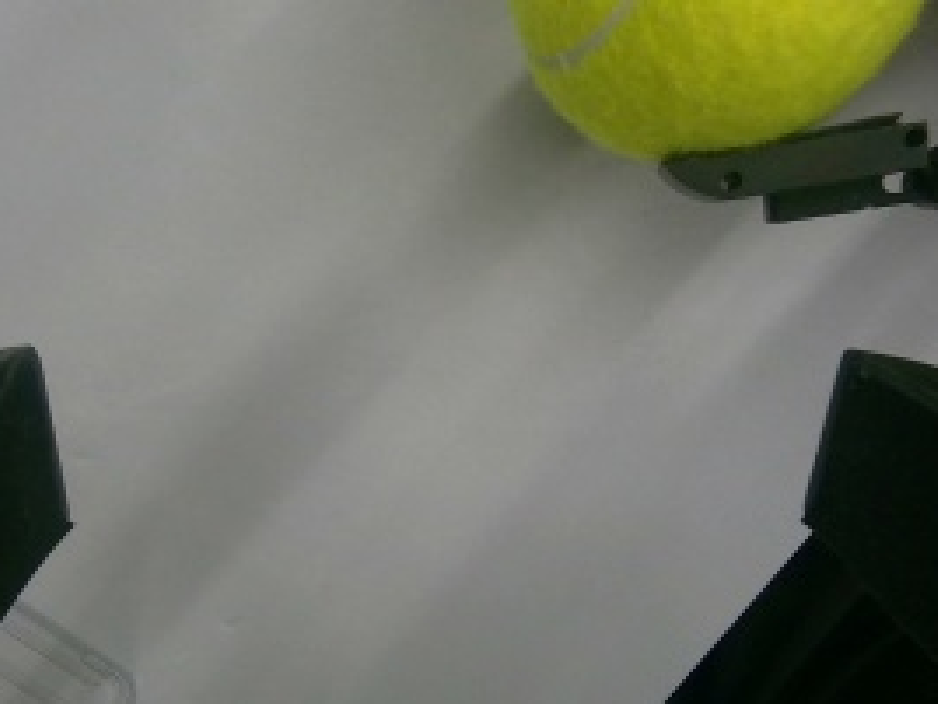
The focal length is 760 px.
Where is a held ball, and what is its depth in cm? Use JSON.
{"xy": [712, 61], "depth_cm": 11.0}
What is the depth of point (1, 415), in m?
0.073
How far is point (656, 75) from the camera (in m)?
0.114
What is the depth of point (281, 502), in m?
0.192
